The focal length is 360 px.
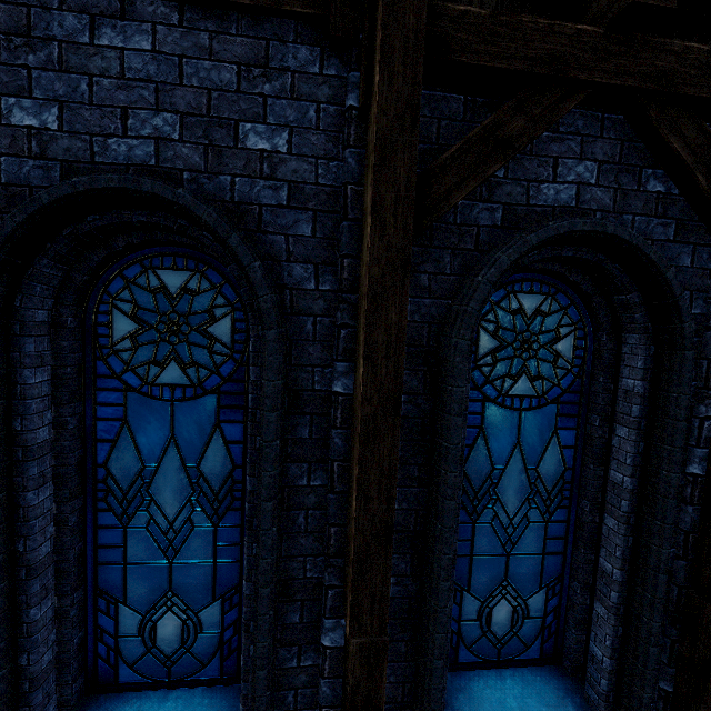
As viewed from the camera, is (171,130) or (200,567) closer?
(171,130)

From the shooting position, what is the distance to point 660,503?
8.93 feet

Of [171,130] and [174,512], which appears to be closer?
[171,130]

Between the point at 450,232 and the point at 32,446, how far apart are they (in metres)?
3.22

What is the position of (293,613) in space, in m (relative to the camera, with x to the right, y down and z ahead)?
(-0.47, 1.97, 2.71)

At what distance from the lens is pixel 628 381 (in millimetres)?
2910

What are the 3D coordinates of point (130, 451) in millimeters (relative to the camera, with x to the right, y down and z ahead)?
(-1811, 773, 2861)

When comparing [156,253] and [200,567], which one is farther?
[200,567]

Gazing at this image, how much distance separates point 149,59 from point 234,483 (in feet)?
10.1

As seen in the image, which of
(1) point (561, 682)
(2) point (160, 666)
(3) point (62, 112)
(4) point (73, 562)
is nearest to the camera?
(3) point (62, 112)

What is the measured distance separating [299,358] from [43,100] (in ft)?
7.46

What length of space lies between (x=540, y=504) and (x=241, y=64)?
4.25 m

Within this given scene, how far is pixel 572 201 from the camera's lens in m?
2.68

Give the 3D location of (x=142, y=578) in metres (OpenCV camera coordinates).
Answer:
(-1.77, 1.85, 2.96)

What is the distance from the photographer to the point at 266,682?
2.44 meters

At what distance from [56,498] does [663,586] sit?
186 inches

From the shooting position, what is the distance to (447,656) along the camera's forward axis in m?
2.82

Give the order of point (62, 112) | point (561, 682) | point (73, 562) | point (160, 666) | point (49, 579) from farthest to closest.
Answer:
point (561, 682) > point (160, 666) > point (73, 562) > point (49, 579) > point (62, 112)

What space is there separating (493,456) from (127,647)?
11.6 ft

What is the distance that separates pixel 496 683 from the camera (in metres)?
3.28

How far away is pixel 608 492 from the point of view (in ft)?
10.0

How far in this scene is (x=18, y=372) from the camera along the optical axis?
230 cm

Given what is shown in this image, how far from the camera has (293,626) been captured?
2.72 metres
